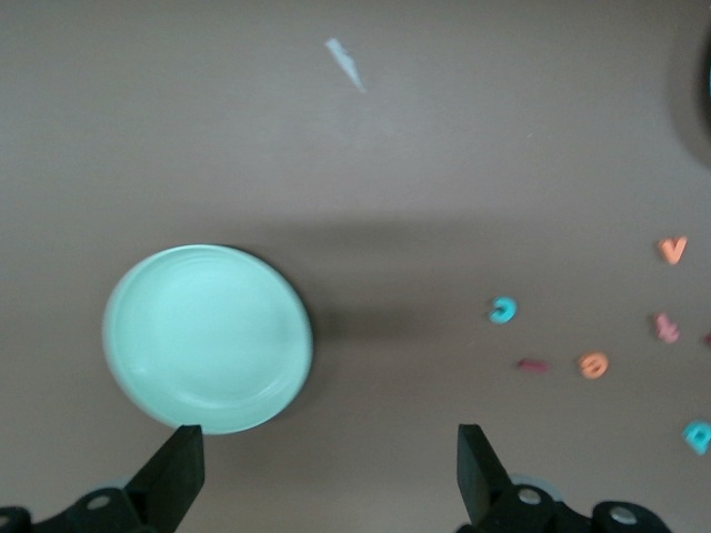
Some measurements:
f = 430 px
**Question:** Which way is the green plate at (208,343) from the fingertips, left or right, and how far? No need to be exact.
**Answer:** Left 0.15 m

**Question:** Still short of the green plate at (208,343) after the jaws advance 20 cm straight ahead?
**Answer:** Yep

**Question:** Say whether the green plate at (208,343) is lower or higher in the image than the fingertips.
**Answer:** Higher

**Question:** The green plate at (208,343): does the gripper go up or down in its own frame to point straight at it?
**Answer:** Down

